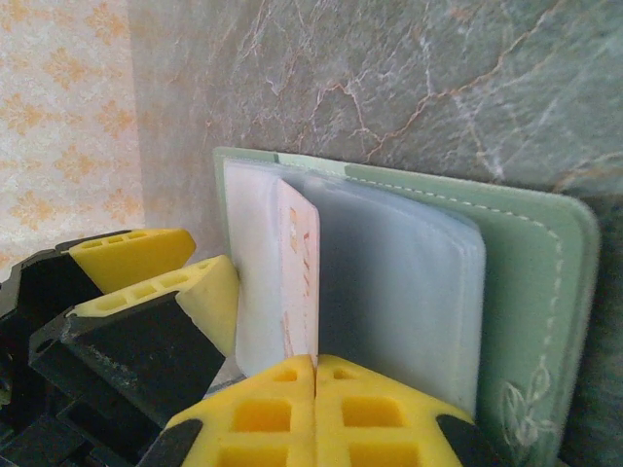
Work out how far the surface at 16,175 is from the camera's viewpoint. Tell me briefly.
About 22.0 inches.
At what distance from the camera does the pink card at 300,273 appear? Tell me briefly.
I'd say 3.8 inches.
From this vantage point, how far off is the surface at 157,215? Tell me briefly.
Roughly 18.8 inches.
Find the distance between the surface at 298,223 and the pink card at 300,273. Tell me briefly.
It's about 0.5 inches.
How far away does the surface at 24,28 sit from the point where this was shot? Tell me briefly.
21.2 inches or so.
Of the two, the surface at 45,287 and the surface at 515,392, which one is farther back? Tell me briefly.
The surface at 45,287 is the more distant one.
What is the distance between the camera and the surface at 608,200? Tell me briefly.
Somewhere near 2.0 inches.
